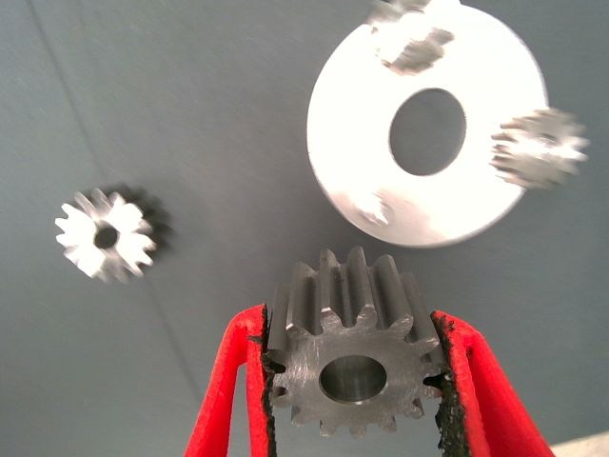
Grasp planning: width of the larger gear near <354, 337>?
35 mm wide.
